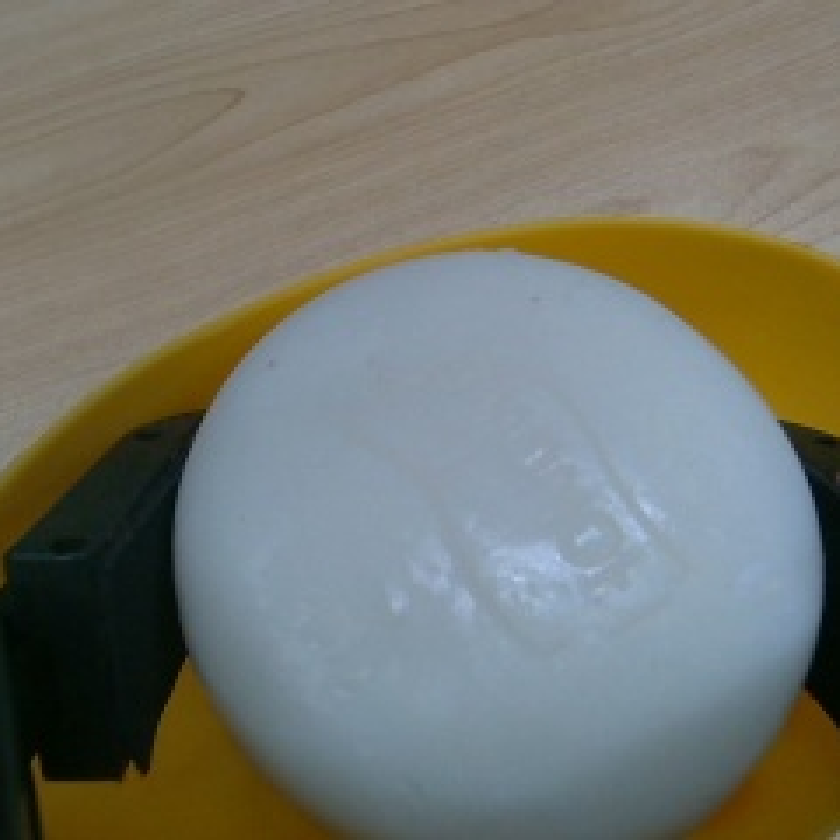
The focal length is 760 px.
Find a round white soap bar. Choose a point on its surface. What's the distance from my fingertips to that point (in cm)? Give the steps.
Where the fingertips would meet: at (468, 463), depth ≈ 11.2 cm
Round white soap bar: at (498, 540), depth ≈ 6.5 cm
Forward = object depth − fingertip depth = 6.5 − 11.2 = -4.7 cm
Right of the fingertips ≈ -0.2 cm
Down from the fingertips ≈ 0.4 cm
Straight-line distance = √(forward² + right² + down²) = √((-4.7)² + (-0.2)² + 0.4²) = 4.7 cm
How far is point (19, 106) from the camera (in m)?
0.169
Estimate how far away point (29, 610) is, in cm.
6.5
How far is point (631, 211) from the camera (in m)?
0.164
